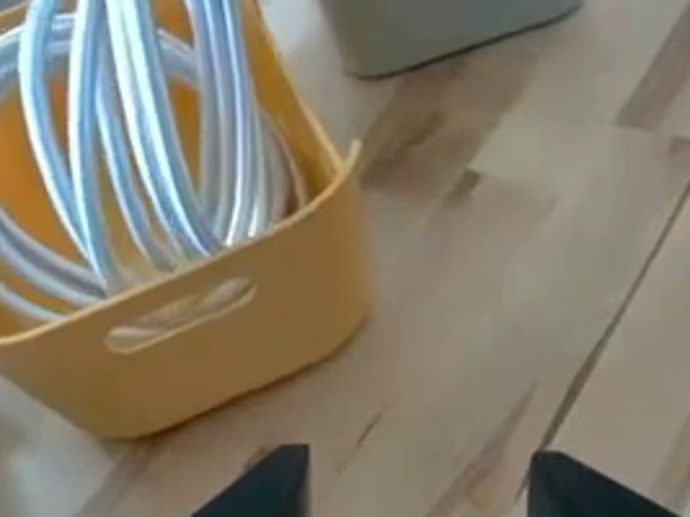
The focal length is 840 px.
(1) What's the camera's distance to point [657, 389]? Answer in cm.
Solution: 26.4 centimeters
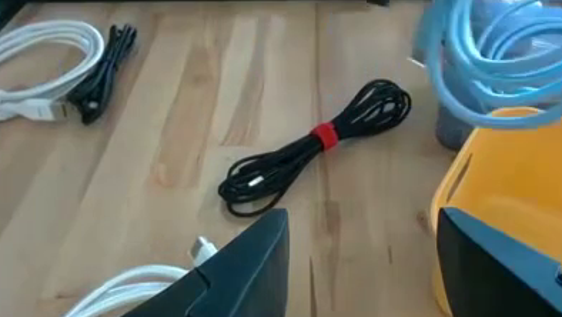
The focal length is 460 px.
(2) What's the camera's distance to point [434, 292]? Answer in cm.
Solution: 29.3 centimeters
